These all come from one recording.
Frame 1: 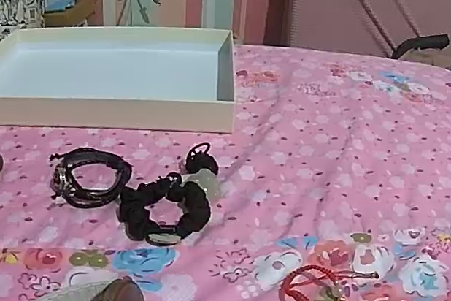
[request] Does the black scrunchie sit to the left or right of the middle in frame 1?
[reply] left
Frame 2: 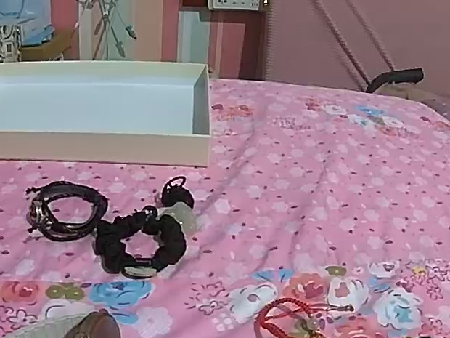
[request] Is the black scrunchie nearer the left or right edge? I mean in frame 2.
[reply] left
